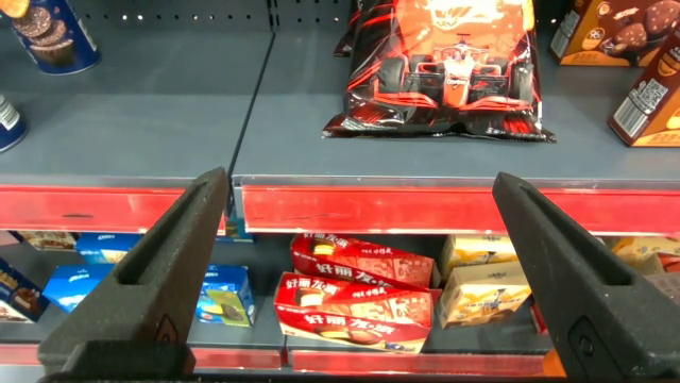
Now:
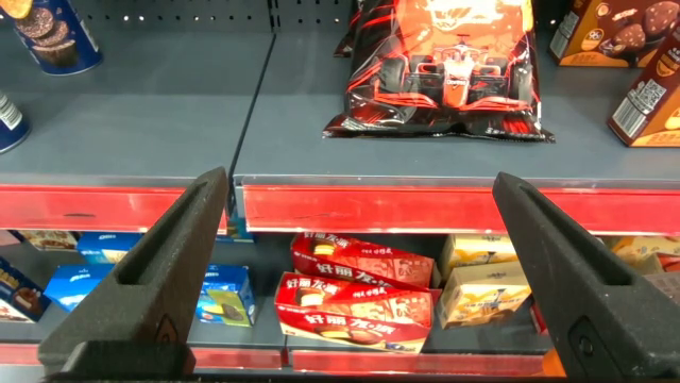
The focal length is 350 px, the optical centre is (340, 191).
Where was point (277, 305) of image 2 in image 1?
[277, 305]
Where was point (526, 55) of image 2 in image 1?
[527, 55]
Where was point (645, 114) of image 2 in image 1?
[647, 114]
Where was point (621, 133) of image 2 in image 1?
[622, 133]
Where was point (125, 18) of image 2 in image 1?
[124, 17]
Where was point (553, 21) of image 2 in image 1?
[553, 20]
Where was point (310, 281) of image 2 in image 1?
[310, 281]
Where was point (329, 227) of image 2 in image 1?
[329, 227]
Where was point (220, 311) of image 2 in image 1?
[219, 311]
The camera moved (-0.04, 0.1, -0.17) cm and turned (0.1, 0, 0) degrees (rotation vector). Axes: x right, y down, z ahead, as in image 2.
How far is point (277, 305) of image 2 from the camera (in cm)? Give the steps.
Match in image 1: (277, 305)
Lens distortion: small
Corrected for the turn = (277, 305) rotated by (-0.1, 0, 0) degrees = (277, 306)
Parallax in y = 306 − 305 = 1 px, too small to triangulate
Estimated depth ≈ 52.2 cm
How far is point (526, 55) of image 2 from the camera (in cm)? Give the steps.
Match in image 1: (527, 55)
Lens distortion: small
Corrected for the turn = (527, 55) rotated by (-0.1, 0, 0) degrees = (527, 56)
Parallax in x = 527 − 526 = 1 px, too small to triangulate
Estimated depth ≈ 30.1 cm
